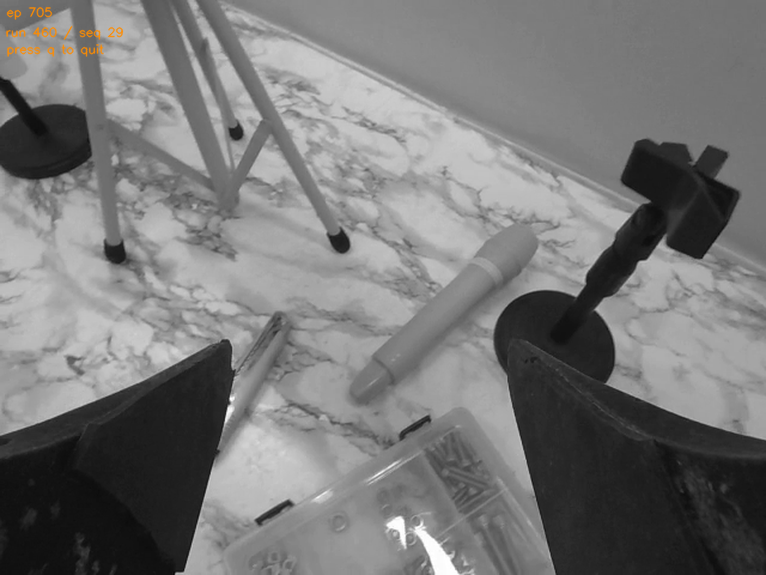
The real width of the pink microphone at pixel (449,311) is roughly 3.2 cm.
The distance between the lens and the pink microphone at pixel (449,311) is 41.9 cm.
